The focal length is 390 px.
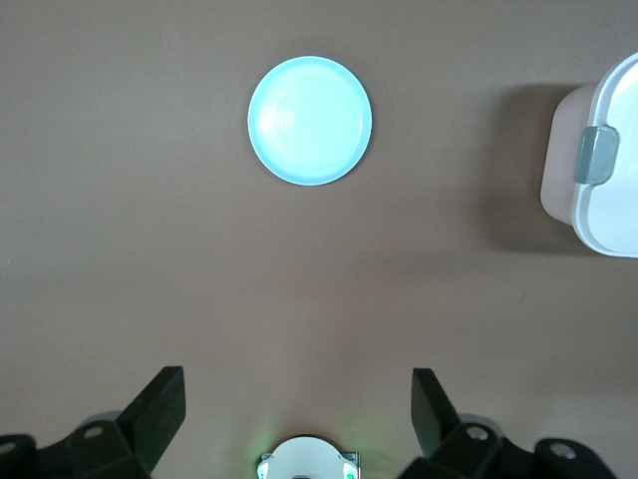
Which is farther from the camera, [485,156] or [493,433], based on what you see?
[485,156]

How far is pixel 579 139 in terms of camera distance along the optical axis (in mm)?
476

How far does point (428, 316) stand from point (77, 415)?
2.249 feet

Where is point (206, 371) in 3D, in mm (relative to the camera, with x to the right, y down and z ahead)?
(-210, 232, 700)

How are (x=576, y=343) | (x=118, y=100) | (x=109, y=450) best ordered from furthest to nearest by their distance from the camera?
(x=576, y=343) > (x=118, y=100) > (x=109, y=450)

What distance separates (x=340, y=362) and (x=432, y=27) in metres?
0.554

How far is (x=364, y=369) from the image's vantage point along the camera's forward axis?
0.687 metres

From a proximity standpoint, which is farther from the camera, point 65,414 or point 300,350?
point 65,414

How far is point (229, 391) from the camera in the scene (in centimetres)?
70.8

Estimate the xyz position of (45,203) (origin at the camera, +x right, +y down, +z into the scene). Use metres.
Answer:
(-0.460, -0.068, 0.636)

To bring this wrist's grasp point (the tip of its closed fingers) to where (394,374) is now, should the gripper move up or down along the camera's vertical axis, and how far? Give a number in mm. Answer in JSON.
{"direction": "down", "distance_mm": 171}

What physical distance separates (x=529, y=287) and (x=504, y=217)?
0.131 metres

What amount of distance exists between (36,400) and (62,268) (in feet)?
0.915

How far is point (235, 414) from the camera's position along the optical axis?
0.719m

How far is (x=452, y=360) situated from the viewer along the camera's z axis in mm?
678

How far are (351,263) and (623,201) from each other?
14.61 inches

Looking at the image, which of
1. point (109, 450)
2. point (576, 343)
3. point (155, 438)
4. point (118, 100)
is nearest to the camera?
point (109, 450)

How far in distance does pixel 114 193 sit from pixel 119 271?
135 mm

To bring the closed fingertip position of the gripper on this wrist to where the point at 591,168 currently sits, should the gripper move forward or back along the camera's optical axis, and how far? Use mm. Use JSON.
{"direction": "forward", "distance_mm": 279}

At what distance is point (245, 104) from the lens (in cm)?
58.9

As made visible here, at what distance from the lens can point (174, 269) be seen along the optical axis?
0.656 meters

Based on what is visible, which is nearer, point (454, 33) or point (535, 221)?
point (454, 33)

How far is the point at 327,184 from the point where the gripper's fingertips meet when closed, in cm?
47.5

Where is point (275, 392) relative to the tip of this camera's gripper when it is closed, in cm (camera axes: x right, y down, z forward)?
(-7.5, 21.0, 54.1)

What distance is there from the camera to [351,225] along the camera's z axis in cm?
62.7

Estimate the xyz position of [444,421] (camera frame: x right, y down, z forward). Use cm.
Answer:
(3.7, 5.3, 11.5)

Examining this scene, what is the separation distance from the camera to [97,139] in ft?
1.996
